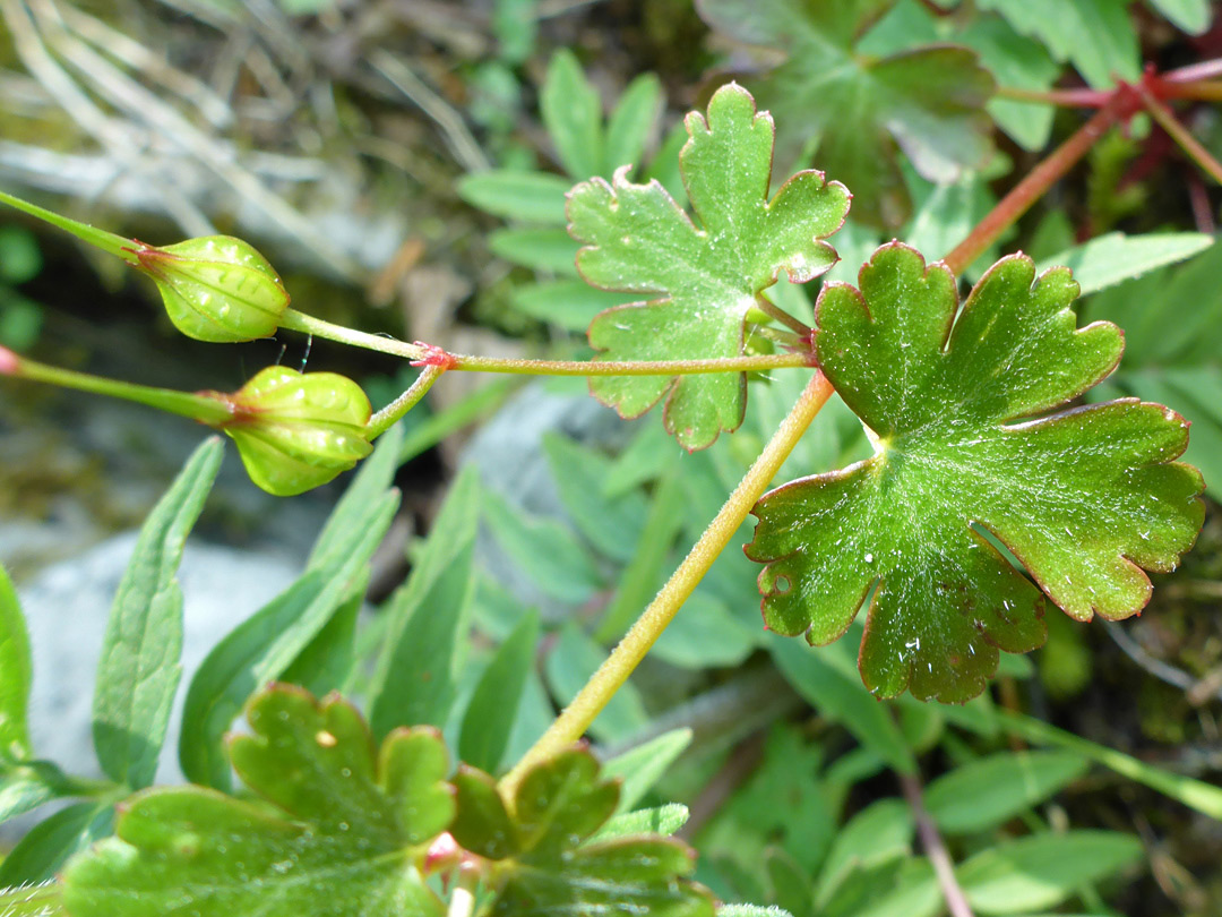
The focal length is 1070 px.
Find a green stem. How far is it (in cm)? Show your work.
Location: (536, 365)
Edge pixels: (280, 324), (808, 365)
Apparent span = √((808 − 280)² + (365 − 324)²) = 530 px
True span ≈ 2.5 cm
Depth = focal length × true span ÷ apparent span = 1070 × 2.5 ÷ 530 = 5.0 cm
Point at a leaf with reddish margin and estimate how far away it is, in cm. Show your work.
Location: (971, 478)
Edge pixels: (865, 680), (1073, 280)
Apparent span = √((1073 − 865)² + (680 − 280)²) = 451 px
True span ≈ 2.3 cm
Depth = focal length × true span ÷ apparent span = 1070 × 2.3 ÷ 451 = 5.5 cm
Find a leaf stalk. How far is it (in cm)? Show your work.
Location: (672, 589)
Edge pixels: (510, 797), (829, 383)
Apparent span = √((829 − 510)² + (797 − 383)²) = 523 px
True span ≈ 2.6 cm
Depth = focal length × true span ÷ apparent span = 1070 × 2.6 ÷ 523 = 5.3 cm
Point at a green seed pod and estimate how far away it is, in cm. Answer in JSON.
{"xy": [216, 288], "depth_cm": 5.0}
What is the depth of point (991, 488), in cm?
5.4
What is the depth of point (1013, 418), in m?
0.054
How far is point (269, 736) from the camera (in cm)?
4.8
